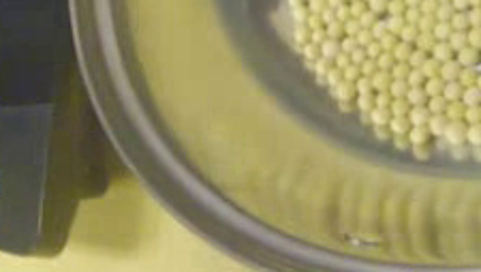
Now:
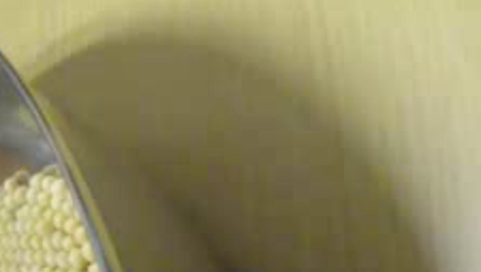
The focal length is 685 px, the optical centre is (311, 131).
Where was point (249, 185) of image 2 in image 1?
out of view
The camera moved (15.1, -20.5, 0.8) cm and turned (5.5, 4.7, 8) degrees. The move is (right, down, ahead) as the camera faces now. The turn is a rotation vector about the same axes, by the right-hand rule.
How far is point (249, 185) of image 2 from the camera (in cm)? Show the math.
Match in image 1: out of view, so can't triangulate
Depth ≈ 19.4 cm
